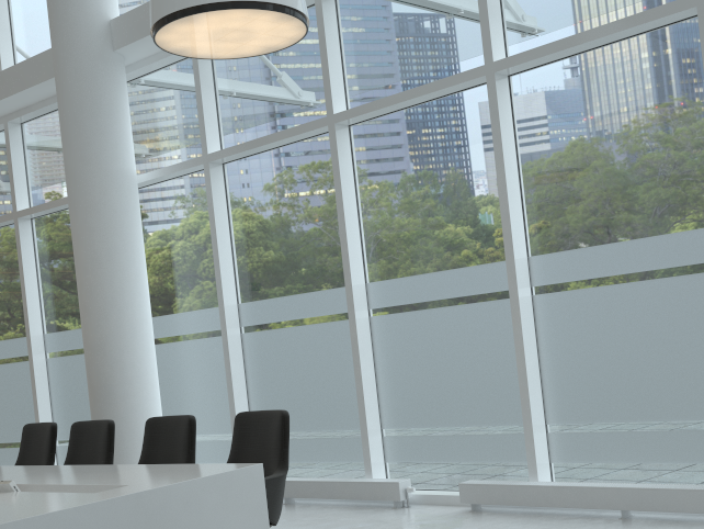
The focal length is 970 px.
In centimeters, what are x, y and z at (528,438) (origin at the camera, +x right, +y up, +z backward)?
(126, -124, -685)

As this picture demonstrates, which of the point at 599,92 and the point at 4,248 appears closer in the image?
the point at 599,92

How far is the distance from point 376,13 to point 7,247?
5806mm

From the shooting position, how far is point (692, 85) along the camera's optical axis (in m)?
6.19

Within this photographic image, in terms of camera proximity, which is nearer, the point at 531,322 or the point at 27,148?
the point at 531,322

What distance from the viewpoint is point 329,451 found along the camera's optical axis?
8.40 m

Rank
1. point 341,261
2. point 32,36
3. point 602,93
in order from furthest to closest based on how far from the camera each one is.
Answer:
point 32,36 > point 341,261 > point 602,93

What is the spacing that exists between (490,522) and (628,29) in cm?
336

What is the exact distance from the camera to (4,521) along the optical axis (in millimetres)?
3903

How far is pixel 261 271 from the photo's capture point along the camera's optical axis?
29.3ft

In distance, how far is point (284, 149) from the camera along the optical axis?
8.72m

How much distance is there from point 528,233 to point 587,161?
0.67 metres

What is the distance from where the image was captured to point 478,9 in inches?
281

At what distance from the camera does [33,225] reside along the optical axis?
1122 cm

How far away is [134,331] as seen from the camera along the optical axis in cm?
911

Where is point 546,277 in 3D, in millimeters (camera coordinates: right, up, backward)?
(1392, -91, -6935)

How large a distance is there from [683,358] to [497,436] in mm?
1612

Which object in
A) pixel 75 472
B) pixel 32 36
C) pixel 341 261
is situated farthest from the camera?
pixel 32 36

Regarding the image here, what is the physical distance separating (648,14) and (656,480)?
3007 mm

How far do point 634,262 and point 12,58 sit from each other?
311 inches

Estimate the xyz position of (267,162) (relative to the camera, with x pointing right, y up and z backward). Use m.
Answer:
(-0.76, 0.91, -8.87)

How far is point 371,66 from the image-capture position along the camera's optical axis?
8.04 meters

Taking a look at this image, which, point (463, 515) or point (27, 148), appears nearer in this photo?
point (463, 515)
